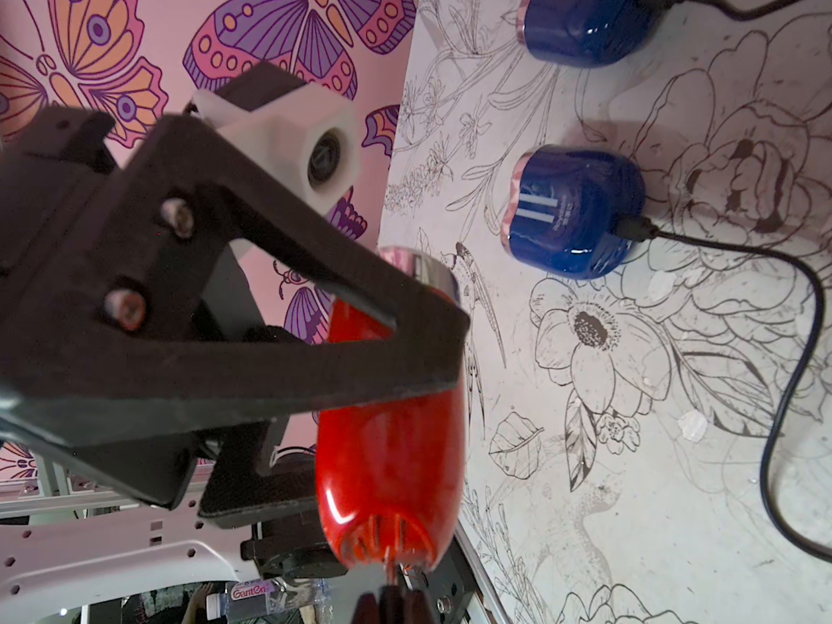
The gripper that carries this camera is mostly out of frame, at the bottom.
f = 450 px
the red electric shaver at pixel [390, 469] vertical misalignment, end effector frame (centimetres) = up: 3
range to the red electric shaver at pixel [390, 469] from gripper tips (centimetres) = 3
